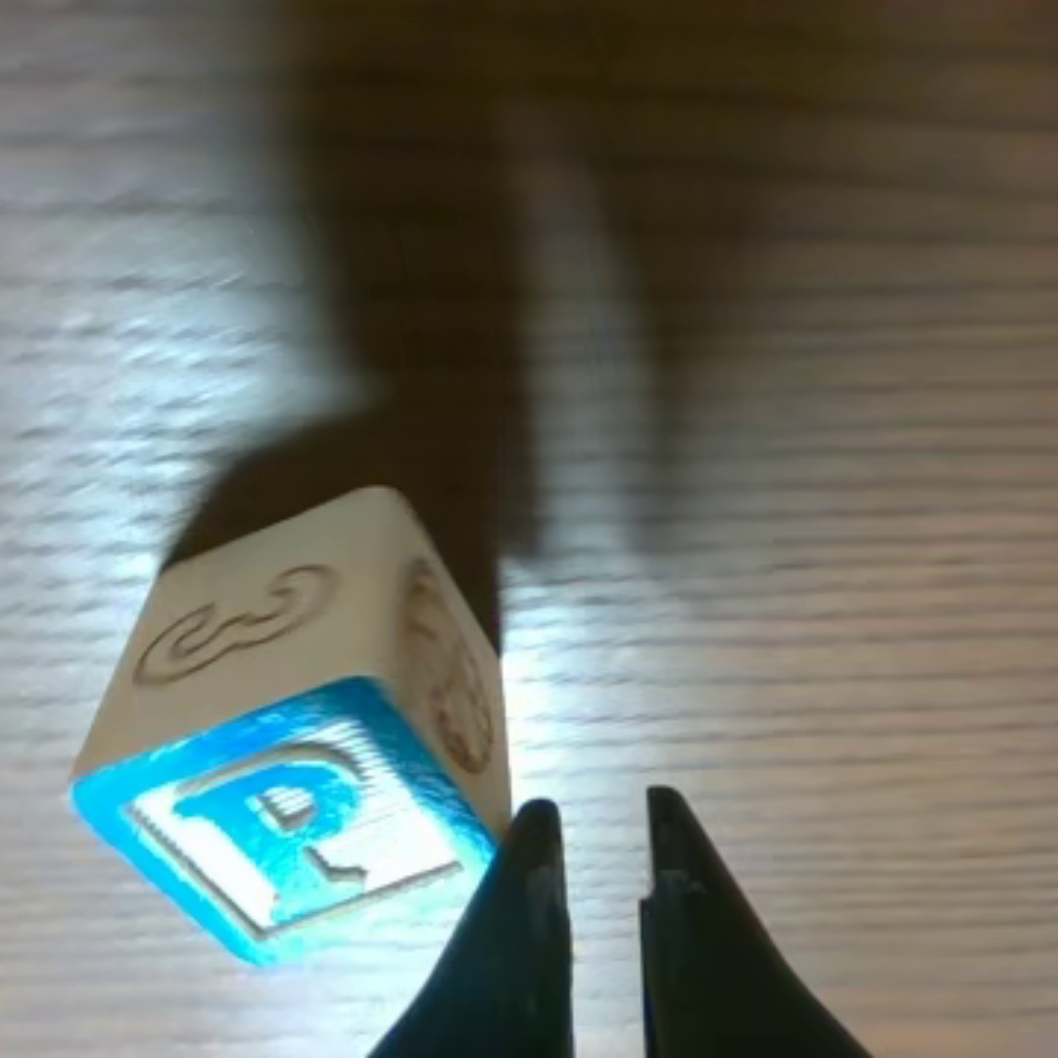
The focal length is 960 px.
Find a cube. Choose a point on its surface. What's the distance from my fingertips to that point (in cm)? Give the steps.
Where the fingertips would meet: pixel (573, 874), depth ≈ 9.5 cm
Cube: pixel (286, 780), depth ≈ 8.4 cm
Forward = object depth − fingertip depth = 8.4 − 9.5 = -1.1 cm
Right of the fingertips ≈ -2.5 cm
Down from the fingertips ≈ -1.2 cm
Total distance = √(forward² + right² + down²) = √((-1.1)² + (-2.5)² + (-1.2)²) = 3.0 cm
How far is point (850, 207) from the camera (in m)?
0.091
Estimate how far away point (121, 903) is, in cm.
13.2
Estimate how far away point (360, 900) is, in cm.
9.2
